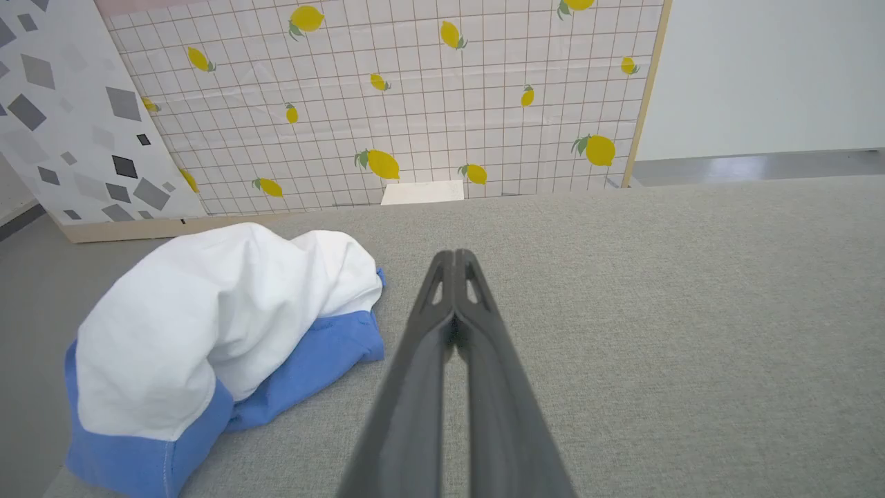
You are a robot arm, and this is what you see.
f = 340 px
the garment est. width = 5.2 inches.
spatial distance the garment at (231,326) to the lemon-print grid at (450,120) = 30.9 inches.
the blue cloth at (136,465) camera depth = 7.3 inches.
